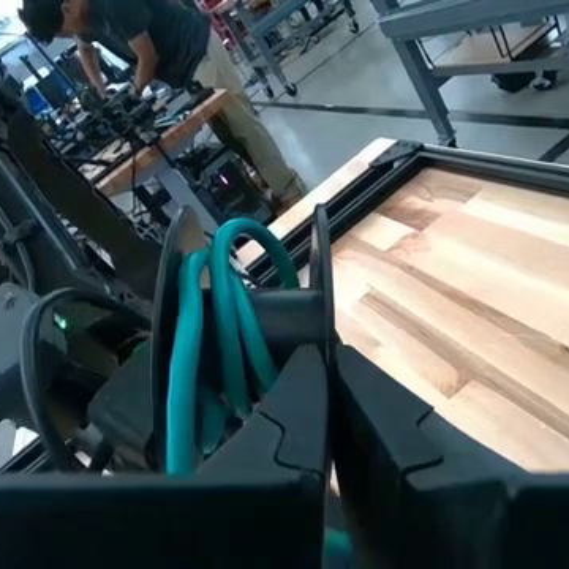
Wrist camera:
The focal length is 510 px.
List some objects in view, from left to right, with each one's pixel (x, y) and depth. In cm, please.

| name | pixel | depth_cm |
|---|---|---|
| wooden workbench | [117, 182] | 197.5 |
| gray metal cart | [250, 33] | 479.5 |

